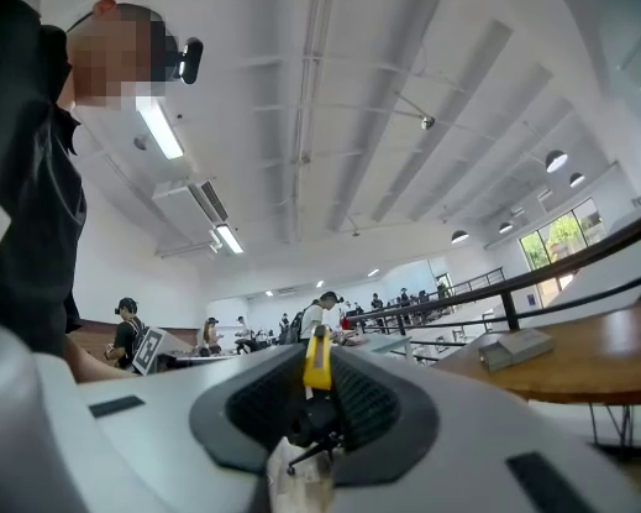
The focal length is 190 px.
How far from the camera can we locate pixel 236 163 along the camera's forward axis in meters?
2.502

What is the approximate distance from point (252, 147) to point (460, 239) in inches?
206.76

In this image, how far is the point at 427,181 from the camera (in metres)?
4.294

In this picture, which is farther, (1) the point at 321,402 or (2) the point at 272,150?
(2) the point at 272,150

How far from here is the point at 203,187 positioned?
6.323 ft

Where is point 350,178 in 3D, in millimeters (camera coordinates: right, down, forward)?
(616, -1630, 3707)

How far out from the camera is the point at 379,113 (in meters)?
2.358

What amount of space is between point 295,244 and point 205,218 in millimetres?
2978

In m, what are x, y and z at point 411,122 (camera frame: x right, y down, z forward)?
(1.586, -2.333, 2.653)

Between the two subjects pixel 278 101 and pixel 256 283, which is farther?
pixel 256 283

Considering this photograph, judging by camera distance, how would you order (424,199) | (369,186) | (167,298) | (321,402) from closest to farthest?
(321,402) → (167,298) → (369,186) → (424,199)

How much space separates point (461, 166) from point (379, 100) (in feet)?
10.272

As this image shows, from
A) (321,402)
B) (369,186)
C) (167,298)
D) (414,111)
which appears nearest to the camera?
(321,402)

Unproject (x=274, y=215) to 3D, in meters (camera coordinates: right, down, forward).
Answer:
(-1.018, -0.908, 4.043)

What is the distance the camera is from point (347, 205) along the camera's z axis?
14.197 feet

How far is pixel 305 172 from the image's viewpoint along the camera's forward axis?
3.006m

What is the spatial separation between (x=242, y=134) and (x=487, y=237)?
8818 millimetres

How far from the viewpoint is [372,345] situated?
179.4cm

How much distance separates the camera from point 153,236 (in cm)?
285.1

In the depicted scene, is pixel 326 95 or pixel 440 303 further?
pixel 326 95

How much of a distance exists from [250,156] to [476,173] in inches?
213.82

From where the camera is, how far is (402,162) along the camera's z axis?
3.608m

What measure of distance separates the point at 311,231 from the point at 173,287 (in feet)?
12.323
